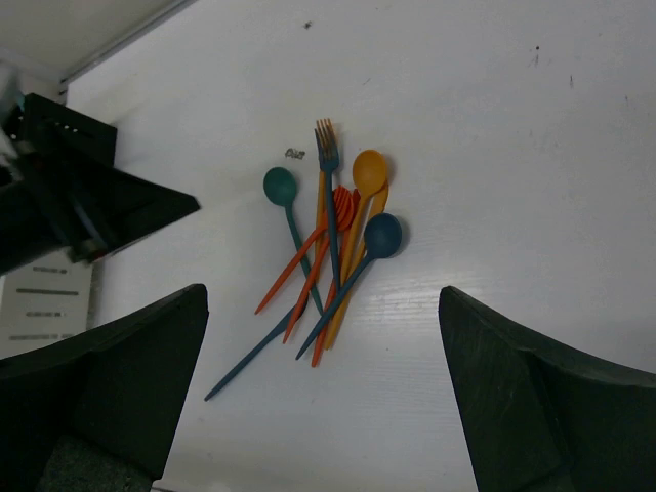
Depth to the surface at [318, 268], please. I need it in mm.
Approximately 422 mm
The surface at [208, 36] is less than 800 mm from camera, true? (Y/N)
Y
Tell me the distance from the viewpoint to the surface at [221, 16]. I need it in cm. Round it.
Approximately 59 cm
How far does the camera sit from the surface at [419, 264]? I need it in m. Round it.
Approximately 0.38 m
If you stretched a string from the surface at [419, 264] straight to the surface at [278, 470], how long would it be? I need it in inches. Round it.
Approximately 10 in
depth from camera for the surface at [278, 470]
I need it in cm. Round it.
Approximately 42 cm
